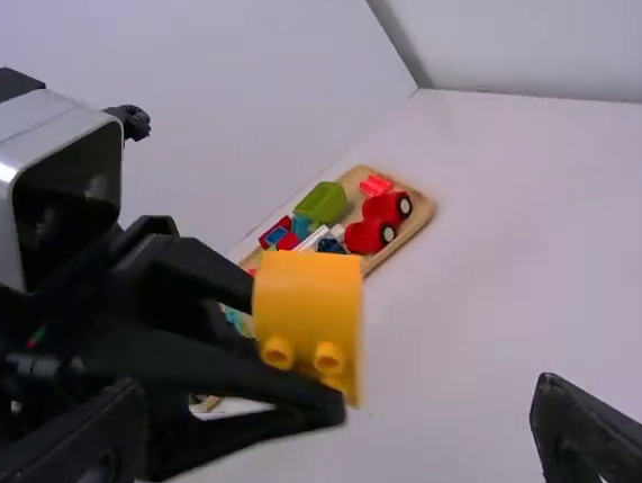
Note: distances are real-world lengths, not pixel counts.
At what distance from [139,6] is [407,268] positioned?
0.536 meters

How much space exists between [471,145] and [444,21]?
0.224 meters

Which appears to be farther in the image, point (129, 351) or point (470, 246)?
point (470, 246)

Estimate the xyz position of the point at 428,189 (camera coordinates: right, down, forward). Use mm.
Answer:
(138, -66, 561)

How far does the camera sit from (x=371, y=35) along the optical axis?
777 millimetres

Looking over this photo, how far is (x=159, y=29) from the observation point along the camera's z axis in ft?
2.140

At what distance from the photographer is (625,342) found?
10.80 inches

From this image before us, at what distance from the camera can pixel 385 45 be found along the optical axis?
0.792m

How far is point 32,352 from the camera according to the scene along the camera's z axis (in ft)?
0.435

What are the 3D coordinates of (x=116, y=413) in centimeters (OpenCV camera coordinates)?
(-3.9, 3.3, 8.5)

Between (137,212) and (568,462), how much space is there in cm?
71.8

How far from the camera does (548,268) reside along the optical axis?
35.4 centimetres

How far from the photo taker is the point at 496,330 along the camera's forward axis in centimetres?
34.4

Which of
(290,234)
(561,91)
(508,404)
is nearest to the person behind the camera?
(508,404)

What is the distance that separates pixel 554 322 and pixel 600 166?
0.179 meters

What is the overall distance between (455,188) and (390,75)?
0.378 meters

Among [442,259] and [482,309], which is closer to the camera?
[482,309]

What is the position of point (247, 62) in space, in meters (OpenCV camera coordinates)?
(-0.118, -0.288, 0.711)

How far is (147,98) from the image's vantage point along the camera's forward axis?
672mm

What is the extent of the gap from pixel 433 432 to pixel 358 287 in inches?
9.17

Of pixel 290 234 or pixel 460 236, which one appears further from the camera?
pixel 290 234

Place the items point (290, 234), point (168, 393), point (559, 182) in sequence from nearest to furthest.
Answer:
point (168, 393) < point (559, 182) < point (290, 234)

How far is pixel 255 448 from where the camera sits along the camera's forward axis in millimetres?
417
